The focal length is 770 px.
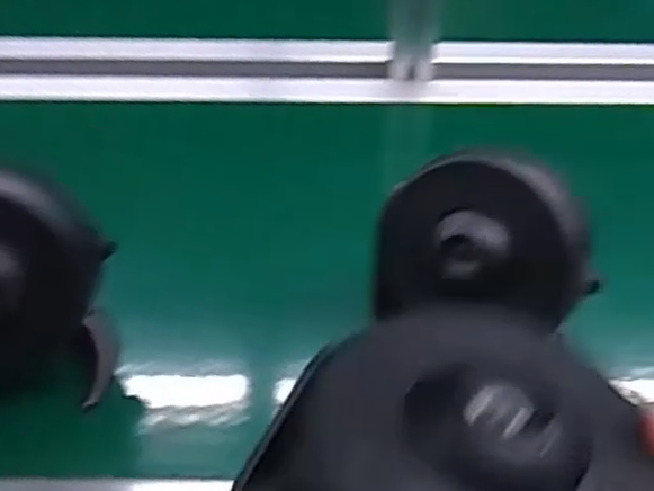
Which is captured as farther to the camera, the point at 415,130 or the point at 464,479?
the point at 415,130

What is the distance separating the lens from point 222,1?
1.12 meters

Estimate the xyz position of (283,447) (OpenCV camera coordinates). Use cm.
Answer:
(-1.2, 5.8, 21.9)

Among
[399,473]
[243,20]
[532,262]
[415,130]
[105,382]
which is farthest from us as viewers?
[243,20]

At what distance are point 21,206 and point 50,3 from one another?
33.87 inches

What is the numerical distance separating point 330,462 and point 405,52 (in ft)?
1.94

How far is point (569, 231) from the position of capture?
1.300 feet

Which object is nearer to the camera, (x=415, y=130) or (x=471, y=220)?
(x=471, y=220)

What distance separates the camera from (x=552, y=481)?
0.20 metres

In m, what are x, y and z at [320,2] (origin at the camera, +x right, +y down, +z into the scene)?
(-0.010, -0.366, 1.160)

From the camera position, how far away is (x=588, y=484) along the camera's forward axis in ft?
0.68

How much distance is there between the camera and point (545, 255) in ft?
1.29

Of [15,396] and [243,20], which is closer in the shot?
[15,396]

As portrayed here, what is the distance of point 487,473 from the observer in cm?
20.2

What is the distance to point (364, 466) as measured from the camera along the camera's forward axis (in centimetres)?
20.4

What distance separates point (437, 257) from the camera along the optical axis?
1.383 feet

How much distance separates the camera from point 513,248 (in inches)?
15.85

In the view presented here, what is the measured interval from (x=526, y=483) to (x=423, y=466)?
0.03 metres

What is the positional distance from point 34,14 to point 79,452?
842 millimetres

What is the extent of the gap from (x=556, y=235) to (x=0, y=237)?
0.29 meters

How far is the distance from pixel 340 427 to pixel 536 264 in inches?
8.33

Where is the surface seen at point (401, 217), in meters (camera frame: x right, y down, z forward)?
(0.042, -0.016, 0.433)

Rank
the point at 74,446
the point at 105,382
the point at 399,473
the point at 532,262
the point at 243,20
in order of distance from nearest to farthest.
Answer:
the point at 399,473 → the point at 532,262 → the point at 105,382 → the point at 74,446 → the point at 243,20
